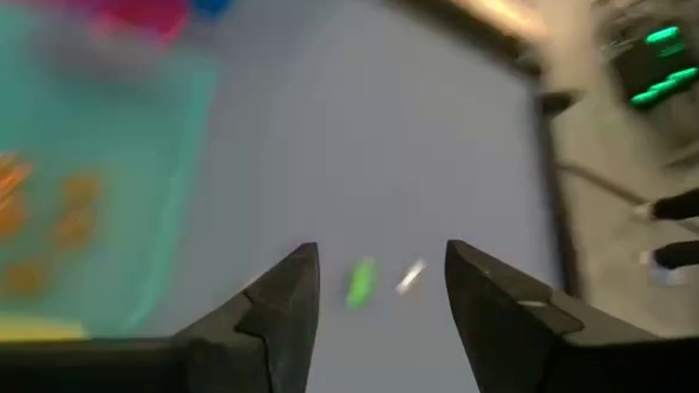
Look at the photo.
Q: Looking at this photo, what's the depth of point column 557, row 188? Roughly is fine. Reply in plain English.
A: The camera is separated from point column 557, row 188 by 50cm.
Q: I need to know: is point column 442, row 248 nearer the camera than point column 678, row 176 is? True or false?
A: True
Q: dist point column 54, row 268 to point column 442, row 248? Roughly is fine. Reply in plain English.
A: Point column 54, row 268 and point column 442, row 248 are 31cm apart.
